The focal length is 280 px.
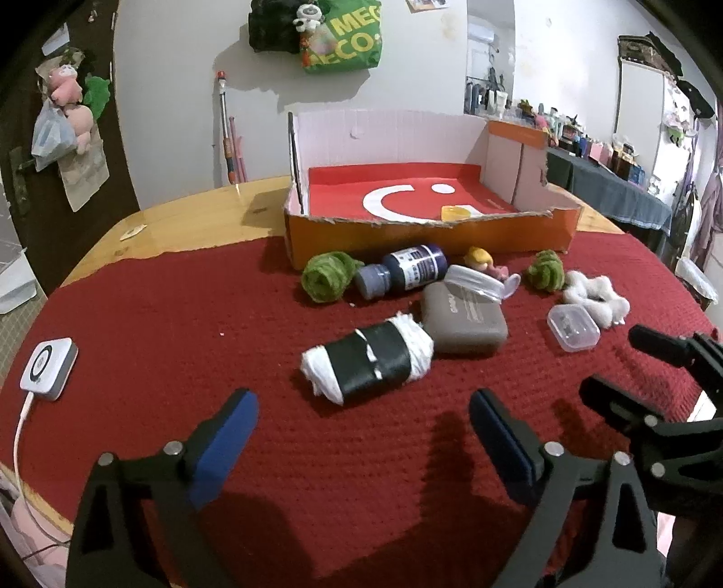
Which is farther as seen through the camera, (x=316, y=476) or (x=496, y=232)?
(x=496, y=232)

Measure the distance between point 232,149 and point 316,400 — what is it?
4.184 feet

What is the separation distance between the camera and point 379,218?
0.875ft

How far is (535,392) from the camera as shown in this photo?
0.407 ft

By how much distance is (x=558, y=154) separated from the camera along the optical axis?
716 millimetres

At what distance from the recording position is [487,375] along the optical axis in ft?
0.443

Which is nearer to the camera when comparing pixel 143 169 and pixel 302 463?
pixel 302 463

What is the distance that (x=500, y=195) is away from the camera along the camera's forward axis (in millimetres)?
331

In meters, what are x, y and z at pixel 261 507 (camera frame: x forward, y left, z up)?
(0.090, 0.042, -0.082)

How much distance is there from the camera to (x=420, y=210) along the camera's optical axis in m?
0.283

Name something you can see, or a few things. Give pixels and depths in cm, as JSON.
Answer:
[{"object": "red cloth", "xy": [181, 339], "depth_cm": 15.7}, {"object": "open orange cardboard box", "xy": [407, 235], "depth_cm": 18.0}, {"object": "wooden table", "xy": [190, 217], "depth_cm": 32.6}, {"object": "dark blue bottle", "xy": [407, 269], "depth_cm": 16.9}, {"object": "grey pouch", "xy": [466, 324], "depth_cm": 13.9}]

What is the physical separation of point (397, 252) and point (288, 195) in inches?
3.84

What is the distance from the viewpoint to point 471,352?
14.2cm

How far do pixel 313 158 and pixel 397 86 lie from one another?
1.082 m

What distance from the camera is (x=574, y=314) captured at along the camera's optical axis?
14.6 centimetres

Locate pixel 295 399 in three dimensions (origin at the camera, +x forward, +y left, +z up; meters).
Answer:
(0.129, 0.033, -0.043)

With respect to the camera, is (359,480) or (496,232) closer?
(359,480)

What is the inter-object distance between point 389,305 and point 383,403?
0.224 ft
